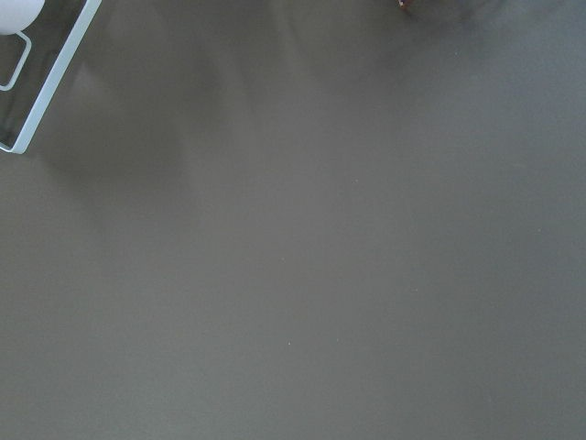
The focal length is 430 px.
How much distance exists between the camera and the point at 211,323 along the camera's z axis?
1.124ft

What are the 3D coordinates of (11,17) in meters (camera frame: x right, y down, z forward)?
(-0.166, -0.120, 0.248)

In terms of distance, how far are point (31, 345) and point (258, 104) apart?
0.269 m

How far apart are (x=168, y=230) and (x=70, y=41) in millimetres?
166

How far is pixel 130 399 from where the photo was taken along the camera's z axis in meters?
0.347

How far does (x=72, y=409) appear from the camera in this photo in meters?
0.349

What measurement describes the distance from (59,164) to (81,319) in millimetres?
126

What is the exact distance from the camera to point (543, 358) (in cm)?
33.6

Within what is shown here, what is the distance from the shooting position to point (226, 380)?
1.129 ft

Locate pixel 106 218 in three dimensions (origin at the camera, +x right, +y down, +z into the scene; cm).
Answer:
(-15.0, -0.3, 34.2)

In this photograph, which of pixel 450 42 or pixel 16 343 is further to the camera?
pixel 16 343

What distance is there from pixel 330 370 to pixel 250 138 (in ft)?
0.640

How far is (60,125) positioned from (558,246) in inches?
15.94

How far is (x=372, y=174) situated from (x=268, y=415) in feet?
0.690

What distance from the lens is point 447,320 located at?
337 mm

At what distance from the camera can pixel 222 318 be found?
34.2 centimetres

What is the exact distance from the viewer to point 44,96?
0.336 m

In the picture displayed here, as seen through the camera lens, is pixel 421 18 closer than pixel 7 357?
Yes

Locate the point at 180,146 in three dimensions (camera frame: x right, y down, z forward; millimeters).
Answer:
(-89, -60, 337)

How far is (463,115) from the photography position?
32.9cm
